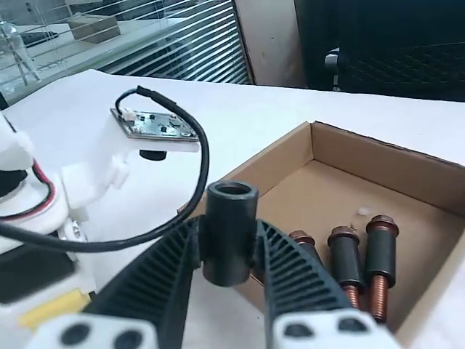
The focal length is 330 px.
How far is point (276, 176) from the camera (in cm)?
32.1
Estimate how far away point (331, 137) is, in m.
0.319
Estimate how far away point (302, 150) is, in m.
0.336
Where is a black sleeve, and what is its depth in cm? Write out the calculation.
Position in the image: (231, 207)
Opposite edges: (207, 232), (255, 235)
Span in the image = sqrt((255 - 207)^2 + (235 - 232)^2) = 48 px
Actual span ≈ 1.8 cm
Distance = focal length * actual span / span in the image = 330 * 1.8 / 48 = 12.4 cm
